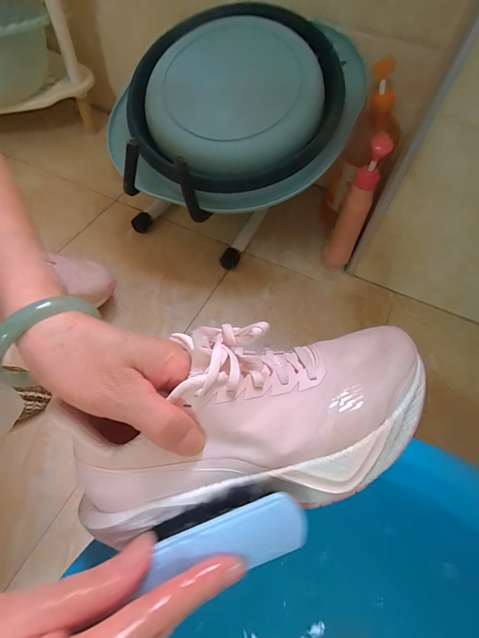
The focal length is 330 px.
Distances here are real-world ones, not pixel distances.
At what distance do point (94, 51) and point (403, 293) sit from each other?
87.6 cm

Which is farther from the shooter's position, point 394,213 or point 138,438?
point 394,213

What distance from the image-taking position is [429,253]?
1.775ft

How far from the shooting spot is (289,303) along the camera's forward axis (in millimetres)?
579

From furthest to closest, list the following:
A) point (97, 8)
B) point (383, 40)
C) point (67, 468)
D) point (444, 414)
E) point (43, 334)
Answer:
point (97, 8), point (383, 40), point (444, 414), point (67, 468), point (43, 334)

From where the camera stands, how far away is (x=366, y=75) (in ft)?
1.764

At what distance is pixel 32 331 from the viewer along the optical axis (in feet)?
0.585

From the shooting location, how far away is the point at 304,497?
0.200 m

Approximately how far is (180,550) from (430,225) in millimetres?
531

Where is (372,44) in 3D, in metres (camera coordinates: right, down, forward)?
(0.227, -0.468, 0.562)

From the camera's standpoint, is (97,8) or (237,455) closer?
(237,455)

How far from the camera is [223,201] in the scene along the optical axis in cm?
49.5

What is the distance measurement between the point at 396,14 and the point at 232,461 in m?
0.809

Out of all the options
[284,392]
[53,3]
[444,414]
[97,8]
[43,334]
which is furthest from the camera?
[97,8]

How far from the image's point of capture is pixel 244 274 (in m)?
0.614

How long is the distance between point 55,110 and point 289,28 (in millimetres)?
644

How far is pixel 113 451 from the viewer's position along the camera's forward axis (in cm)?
18.7

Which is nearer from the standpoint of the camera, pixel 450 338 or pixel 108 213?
pixel 450 338

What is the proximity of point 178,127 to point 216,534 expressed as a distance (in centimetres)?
51.5

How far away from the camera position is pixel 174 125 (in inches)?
19.47

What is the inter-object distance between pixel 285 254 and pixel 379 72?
1.063 feet

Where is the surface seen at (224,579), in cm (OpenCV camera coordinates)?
(-0.8, 13.3, 16.8)

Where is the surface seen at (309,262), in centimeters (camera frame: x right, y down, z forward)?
(13.7, -11.0, 64.3)
